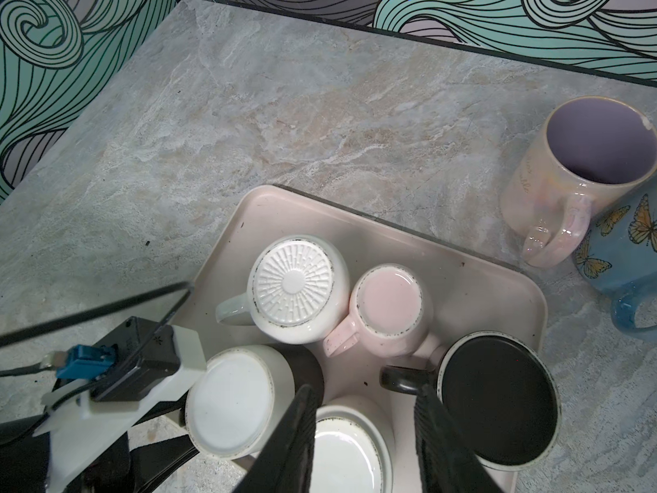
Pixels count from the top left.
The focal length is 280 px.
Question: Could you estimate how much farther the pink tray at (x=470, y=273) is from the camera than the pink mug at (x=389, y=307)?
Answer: 88 mm

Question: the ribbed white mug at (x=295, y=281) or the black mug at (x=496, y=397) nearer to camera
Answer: The black mug

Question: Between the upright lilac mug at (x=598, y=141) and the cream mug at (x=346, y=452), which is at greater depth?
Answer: The upright lilac mug

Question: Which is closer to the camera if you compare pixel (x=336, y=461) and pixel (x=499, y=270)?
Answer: Pixel (x=336, y=461)

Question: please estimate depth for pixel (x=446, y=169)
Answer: 348 mm

